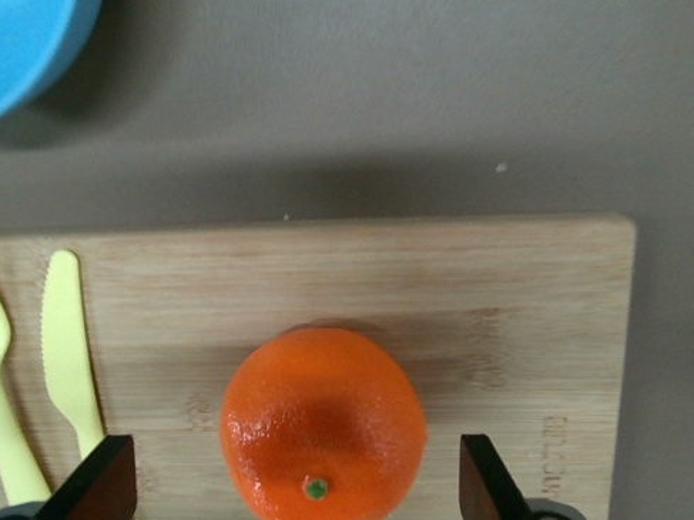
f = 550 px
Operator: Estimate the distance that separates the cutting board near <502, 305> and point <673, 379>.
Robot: 3.4 inches
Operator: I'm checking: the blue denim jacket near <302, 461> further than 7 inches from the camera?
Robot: not in the image
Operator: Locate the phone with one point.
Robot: not in view
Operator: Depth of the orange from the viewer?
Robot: 7.3 inches
